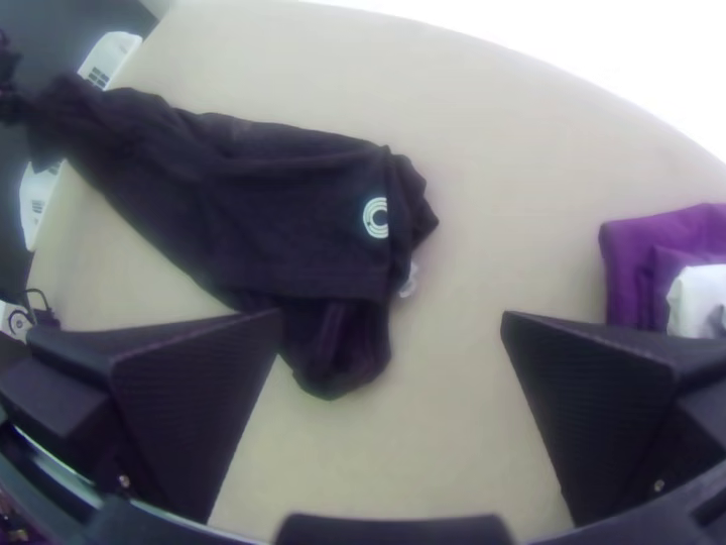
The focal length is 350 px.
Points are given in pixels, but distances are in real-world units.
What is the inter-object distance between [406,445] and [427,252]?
15.9 centimetres

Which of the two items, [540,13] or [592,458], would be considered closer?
[592,458]

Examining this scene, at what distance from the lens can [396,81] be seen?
30.5 centimetres

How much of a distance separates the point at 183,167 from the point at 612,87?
0.472 metres

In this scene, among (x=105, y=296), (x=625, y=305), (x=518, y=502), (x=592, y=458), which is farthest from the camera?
(x=105, y=296)

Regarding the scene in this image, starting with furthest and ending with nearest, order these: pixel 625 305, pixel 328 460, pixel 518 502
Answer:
pixel 328 460 → pixel 518 502 → pixel 625 305

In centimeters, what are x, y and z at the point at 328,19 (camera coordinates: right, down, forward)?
(-5.2, -31.4, 35.0)

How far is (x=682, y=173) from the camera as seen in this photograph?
207 mm

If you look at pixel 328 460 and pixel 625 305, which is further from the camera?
pixel 328 460

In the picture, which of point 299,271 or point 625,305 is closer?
point 625,305

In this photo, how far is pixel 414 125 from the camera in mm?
292

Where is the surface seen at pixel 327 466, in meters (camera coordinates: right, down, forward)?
(-0.035, 0.172, 0.271)

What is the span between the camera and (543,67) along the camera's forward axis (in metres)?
0.262

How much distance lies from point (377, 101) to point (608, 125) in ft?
0.742

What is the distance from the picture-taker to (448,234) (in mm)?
270

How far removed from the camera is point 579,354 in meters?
0.062

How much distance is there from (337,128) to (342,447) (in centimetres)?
29.2

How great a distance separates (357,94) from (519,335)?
11.94 inches

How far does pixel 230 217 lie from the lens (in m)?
0.324

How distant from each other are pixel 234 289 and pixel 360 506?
229mm

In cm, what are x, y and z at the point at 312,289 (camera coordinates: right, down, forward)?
(-4.0, 1.4, 27.3)

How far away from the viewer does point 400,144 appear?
0.293 metres

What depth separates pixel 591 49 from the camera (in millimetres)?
250
